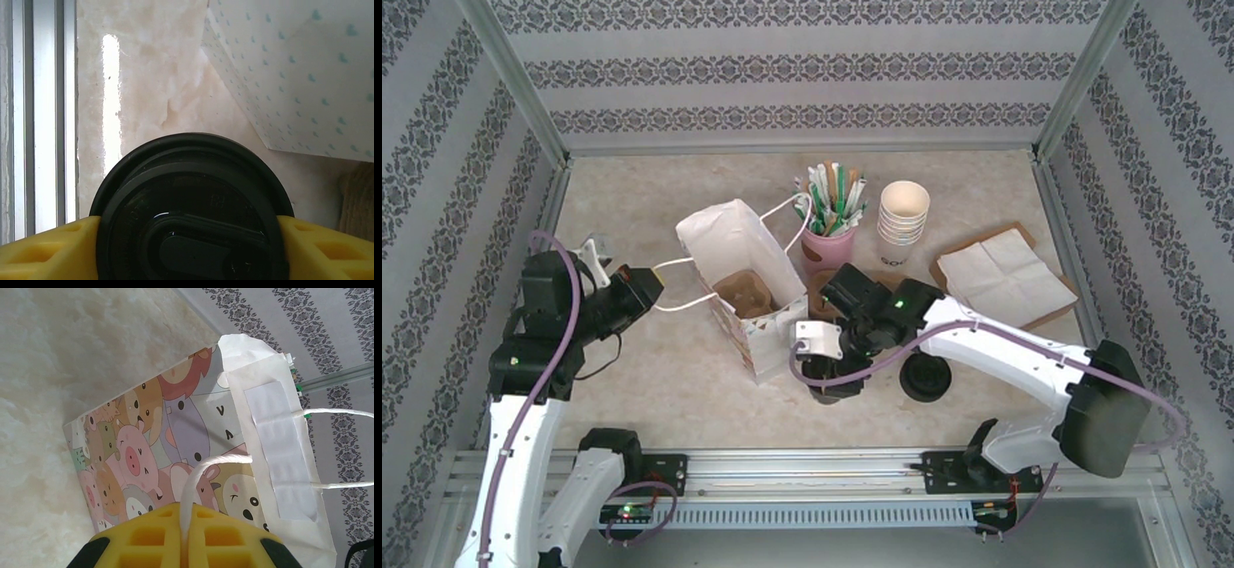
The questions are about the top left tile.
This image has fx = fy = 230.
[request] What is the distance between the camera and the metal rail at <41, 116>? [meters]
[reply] 0.206
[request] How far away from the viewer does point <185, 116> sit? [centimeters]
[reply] 20.8
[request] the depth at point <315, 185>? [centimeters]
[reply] 20.7
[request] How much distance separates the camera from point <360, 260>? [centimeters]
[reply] 6.1
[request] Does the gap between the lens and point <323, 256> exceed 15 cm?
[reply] No.
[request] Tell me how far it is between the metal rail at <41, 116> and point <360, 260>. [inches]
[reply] 9.3
